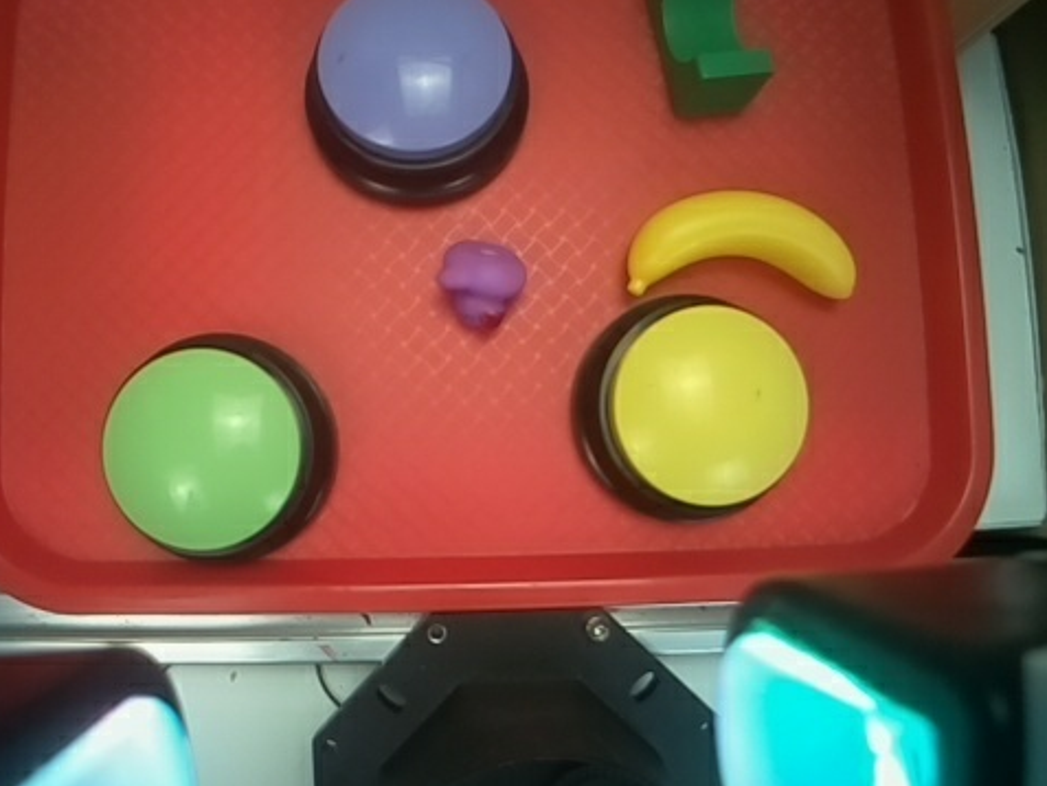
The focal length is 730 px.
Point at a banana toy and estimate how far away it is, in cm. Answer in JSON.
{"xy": [747, 240], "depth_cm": 26.8}
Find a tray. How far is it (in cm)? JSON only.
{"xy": [16, 225], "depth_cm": 28.0}
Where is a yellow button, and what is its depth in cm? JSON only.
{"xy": [710, 405], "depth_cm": 25.1}
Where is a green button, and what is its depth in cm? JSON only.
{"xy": [203, 451], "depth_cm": 24.4}
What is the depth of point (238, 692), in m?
0.278
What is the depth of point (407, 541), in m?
0.283
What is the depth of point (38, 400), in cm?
27.8
